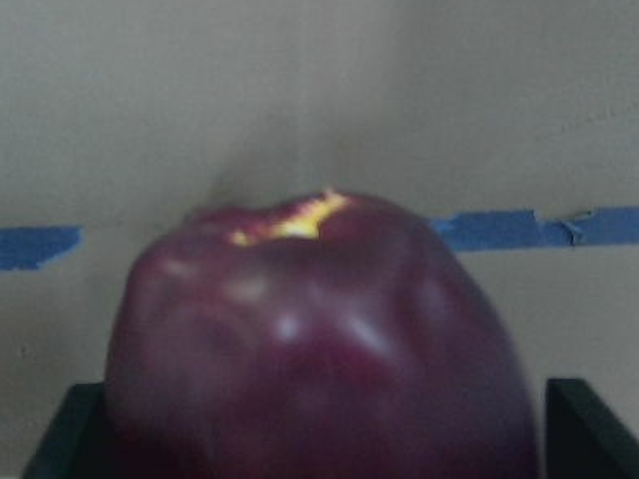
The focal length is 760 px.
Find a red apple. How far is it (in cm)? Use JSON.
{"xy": [312, 364], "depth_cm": 14.3}
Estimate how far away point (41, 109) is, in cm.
16.9
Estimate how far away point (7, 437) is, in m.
0.178
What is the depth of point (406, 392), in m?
0.145
